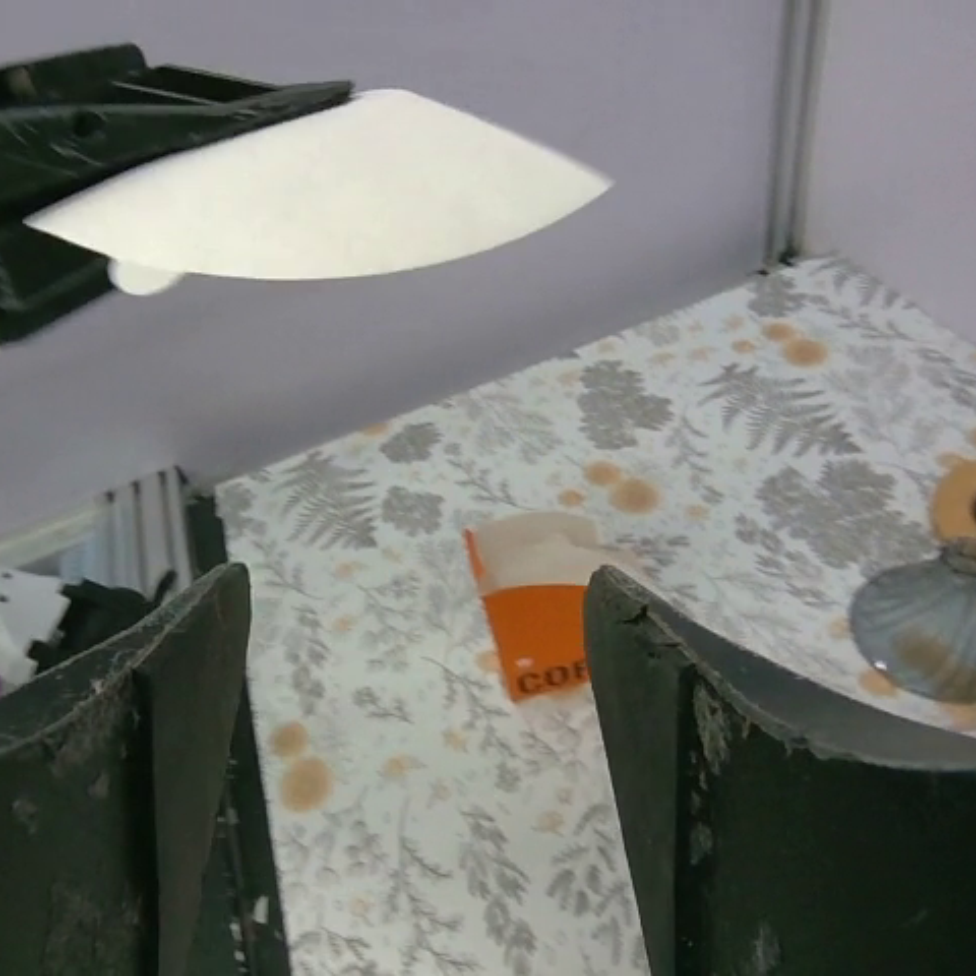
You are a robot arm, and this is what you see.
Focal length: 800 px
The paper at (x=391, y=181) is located twelve centimetres from the end effector's fingertips.
